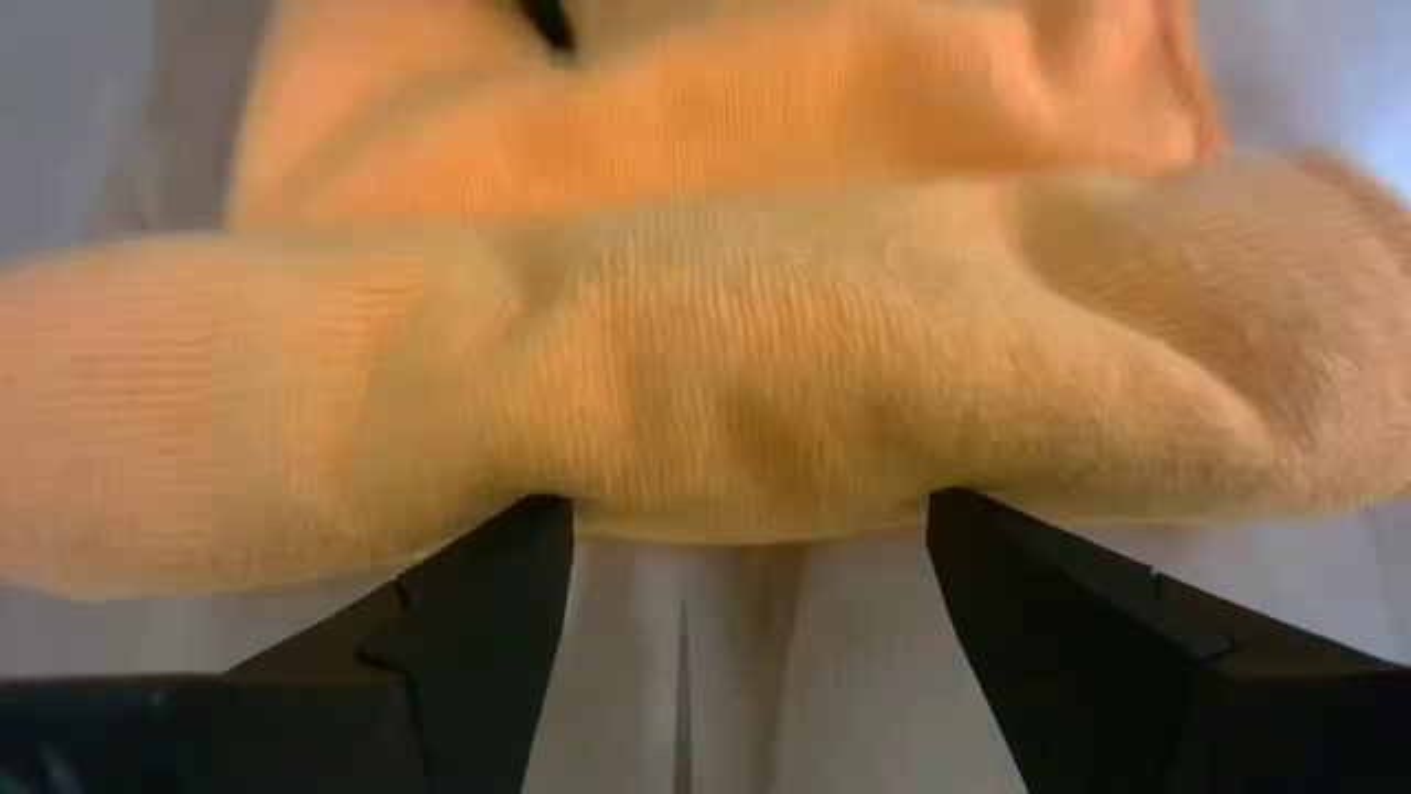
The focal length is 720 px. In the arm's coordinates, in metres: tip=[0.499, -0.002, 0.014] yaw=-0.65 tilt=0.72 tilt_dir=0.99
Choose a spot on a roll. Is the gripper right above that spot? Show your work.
Roll: at (728, 486)
Spot straight below the gripper: (773, 521)
Error right in the picture ≈ -0.007 m
Error up in the picture ≈ 0.004 m
Picture right, in the arm's axes = (cos(yaw), sin(yaw)) = (cos(-0.65), sin(-0.65)) = (0.796, -0.605)
Picture up, in the arm's axes = (-sin(yaw), cos(yaw)) = (0.605, 0.796)
Move = error right × picture right + error up × picture up = -0.007 × (0.796, -0.605) + 0.004 × (0.605, 0.796) = (-0.003, 0.007) m
Target = tip + move = (0.499, -0.002) + (-0.003, 0.007) = (0.496, 0.005) m
Distance to move = √((-0.003)² + 0.007²) = 0.008 m
Lined up (within 0.02 m)? 0.008 < 0.02, so yes
